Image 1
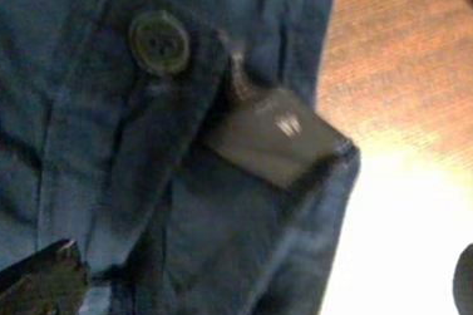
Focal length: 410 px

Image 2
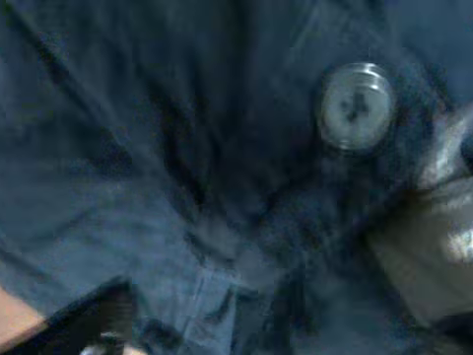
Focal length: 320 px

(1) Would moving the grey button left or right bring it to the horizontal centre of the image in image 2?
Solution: left
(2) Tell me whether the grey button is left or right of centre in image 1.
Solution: left
